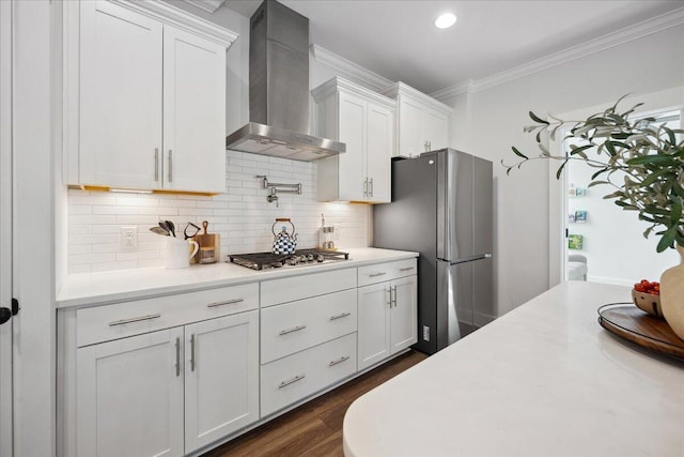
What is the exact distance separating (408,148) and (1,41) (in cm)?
282

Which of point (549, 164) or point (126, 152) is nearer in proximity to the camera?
point (126, 152)

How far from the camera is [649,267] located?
4.68 m

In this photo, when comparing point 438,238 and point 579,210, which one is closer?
point 438,238

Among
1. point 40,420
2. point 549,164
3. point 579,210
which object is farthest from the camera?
point 579,210

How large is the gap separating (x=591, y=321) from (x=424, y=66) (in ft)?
9.82

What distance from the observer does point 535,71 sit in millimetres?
3150

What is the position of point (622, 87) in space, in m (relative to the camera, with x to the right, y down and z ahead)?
(2.42, -1.22, 2.66)

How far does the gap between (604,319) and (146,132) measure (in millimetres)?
2148

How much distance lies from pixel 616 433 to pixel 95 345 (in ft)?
5.41

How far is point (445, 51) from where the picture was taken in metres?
2.93

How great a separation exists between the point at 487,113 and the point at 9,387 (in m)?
4.17

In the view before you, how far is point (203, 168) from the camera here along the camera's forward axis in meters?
1.88

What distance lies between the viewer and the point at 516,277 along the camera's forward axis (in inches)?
129

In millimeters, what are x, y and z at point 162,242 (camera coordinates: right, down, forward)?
(-1165, 90, 2008)

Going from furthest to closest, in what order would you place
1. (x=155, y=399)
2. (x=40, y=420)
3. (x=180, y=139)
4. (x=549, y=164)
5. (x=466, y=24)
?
(x=549, y=164) > (x=466, y=24) > (x=180, y=139) > (x=155, y=399) > (x=40, y=420)

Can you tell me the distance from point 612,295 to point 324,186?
2110mm

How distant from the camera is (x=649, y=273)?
15.4 ft

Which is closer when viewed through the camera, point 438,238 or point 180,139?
point 180,139

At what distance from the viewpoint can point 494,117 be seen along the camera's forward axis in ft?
11.3

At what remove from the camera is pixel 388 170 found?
303 cm

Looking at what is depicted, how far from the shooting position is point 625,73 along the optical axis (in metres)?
2.64

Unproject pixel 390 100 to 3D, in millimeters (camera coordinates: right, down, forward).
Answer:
(475, -1254, 3018)
